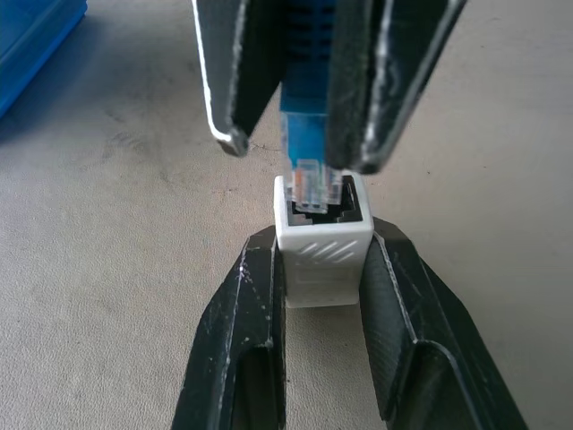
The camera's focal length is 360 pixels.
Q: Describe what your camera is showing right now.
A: Dark gripper jaws hold a small white socket from below while another pair of dark jaws above brings a blue cable's clear plug to its opening, over a plain greyish surface.
Q: Need the closer of point (104, 320) and point (306, 179) to the camera.
A: Point (306, 179).
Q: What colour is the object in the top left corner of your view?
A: Bright blue
Q: Which is closest to the camera between point (543, 232) and the white coupler at (321, 260)?
A: The white coupler at (321, 260).
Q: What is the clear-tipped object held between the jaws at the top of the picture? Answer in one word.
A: Plug
Q: Tell me the distance between the camera and point (544, 382). No need to be exact. Say it as you would aloud.
A: Eight centimetres.
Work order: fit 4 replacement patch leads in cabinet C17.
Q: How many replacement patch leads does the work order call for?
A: 4 patch leads
